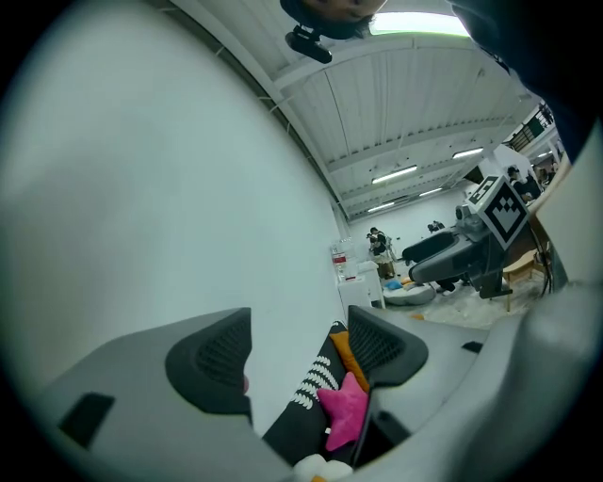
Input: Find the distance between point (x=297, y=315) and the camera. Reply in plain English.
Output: The scene depth at point (x=297, y=315) is 66.5 cm.
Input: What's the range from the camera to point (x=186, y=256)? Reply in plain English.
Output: The picture puts point (x=186, y=256) at a depth of 30.1 cm.
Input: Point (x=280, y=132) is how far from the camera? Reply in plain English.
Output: Along the camera's viewing axis, point (x=280, y=132) is 140.3 cm out.
